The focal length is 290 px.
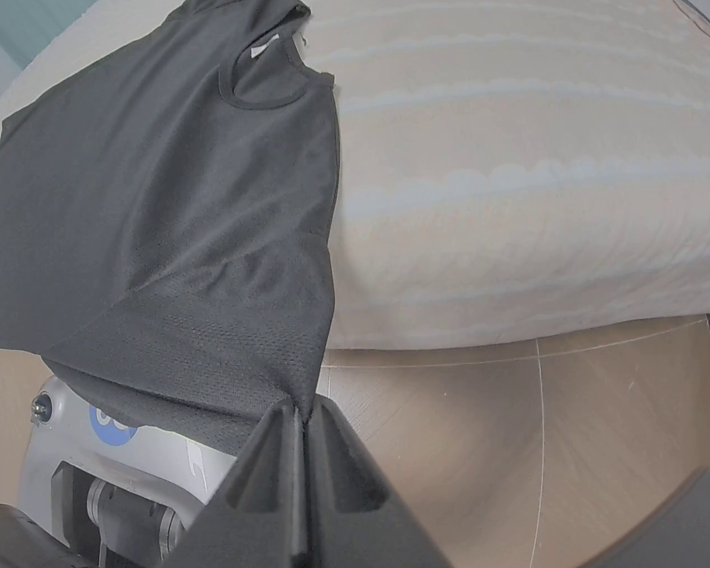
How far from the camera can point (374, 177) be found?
161mm

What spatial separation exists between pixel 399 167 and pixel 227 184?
0.10 meters

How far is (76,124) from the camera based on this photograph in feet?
0.66

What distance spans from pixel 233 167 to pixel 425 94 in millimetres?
141

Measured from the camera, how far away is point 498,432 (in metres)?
0.49

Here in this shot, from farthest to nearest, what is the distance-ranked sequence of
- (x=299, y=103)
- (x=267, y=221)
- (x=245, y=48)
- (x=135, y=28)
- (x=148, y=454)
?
(x=135, y=28), (x=148, y=454), (x=245, y=48), (x=299, y=103), (x=267, y=221)

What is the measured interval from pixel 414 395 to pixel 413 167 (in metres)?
0.45

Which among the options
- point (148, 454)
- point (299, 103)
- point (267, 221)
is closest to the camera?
point (267, 221)

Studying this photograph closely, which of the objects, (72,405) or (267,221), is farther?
(72,405)

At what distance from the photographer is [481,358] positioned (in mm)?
538

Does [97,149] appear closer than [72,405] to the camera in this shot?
Yes

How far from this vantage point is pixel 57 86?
9.63 inches

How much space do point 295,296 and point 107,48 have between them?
1.887 ft

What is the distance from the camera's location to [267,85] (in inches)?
7.41

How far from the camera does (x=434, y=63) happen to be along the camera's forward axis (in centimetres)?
19.0

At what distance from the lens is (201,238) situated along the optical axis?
152mm

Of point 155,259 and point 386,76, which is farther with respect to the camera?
point 386,76

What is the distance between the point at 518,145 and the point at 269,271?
6.60 inches

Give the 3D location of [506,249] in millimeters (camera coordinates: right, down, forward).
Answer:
(89, -18, 164)

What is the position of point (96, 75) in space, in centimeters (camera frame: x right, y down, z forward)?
(-34.4, -28.4, 23.0)

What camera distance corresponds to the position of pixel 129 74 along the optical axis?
0.21 m

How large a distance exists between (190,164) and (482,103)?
8.10 inches

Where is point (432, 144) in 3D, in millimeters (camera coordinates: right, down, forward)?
(49, -82, 163)
